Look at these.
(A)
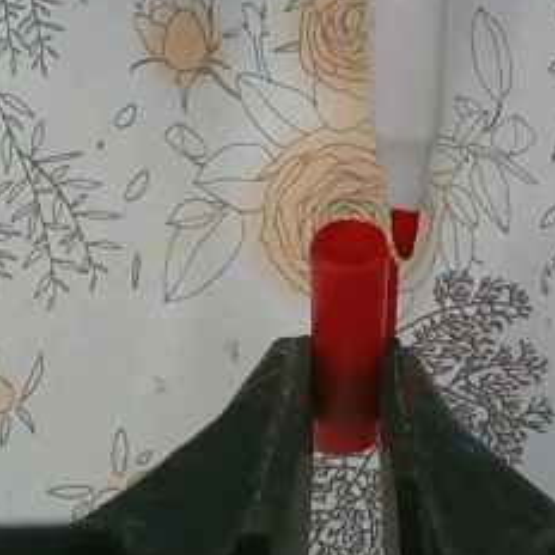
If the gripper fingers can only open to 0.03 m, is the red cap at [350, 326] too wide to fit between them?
No.
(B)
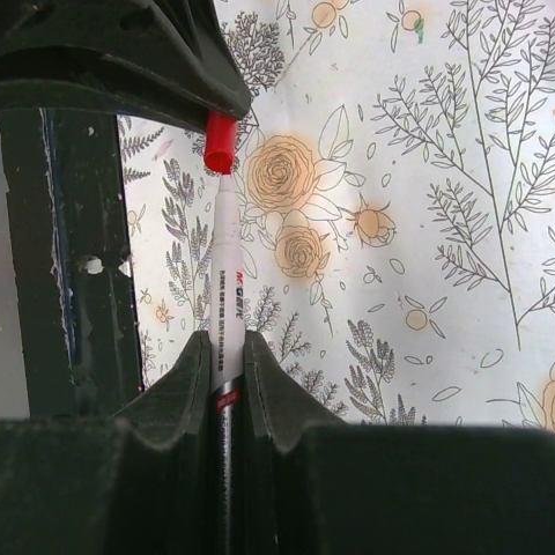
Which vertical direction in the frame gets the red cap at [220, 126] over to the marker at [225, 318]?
Down.
